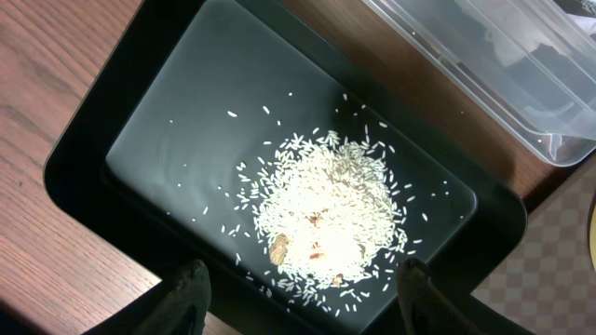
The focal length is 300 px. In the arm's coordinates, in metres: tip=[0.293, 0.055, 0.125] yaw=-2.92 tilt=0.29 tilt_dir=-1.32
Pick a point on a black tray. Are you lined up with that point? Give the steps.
Black tray: at (235, 66)
Where the gripper would land: (300, 185)
Error right in the picture ≈ -0.048 m
Error up in the picture ≈ 0.085 m
Picture right, in the arm's axes = (cos(yaw), sin(yaw)) = (cos(-2.92), sin(-2.92)) = (-0.976, -0.220)
Picture up, in the arm's axes = (-sin(yaw), cos(yaw)) = (0.220, -0.976)
Move = error right · picture right + error up · picture up = -0.048 · (-0.976, -0.220) + 0.085 · (0.220, -0.976) = (0.066, -0.072) m
New position = tip + move = (0.293, 0.055) + (0.066, -0.072) = (0.359, -0.017) m
Distance to move = √(0.066² + (-0.072)²) = 0.098 m
Lined up (within 0.02 m)? 0.098 ≥ 0.02, so no
